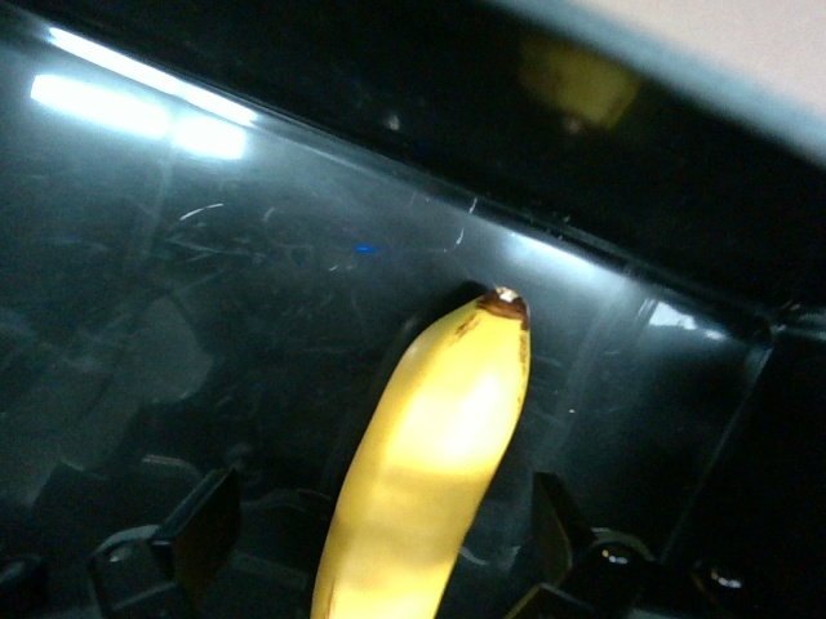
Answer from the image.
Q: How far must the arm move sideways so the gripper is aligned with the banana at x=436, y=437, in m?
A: right 0.015 m
